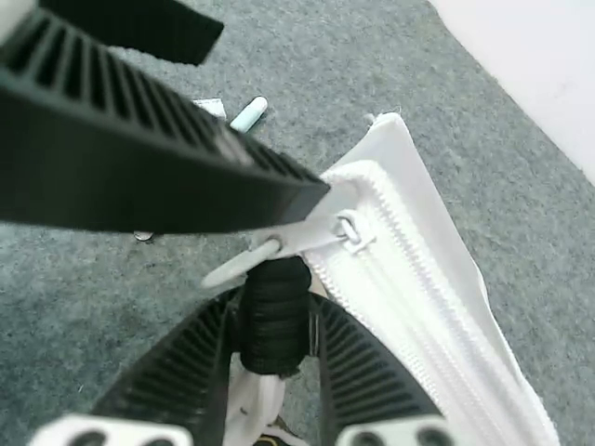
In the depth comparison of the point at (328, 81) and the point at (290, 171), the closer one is the point at (290, 171).
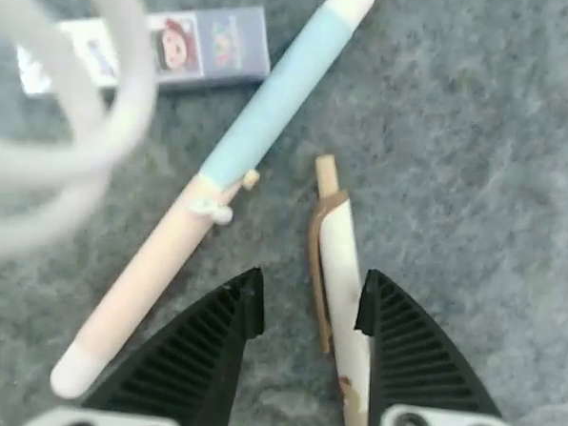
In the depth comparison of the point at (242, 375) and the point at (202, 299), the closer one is the point at (202, 299).
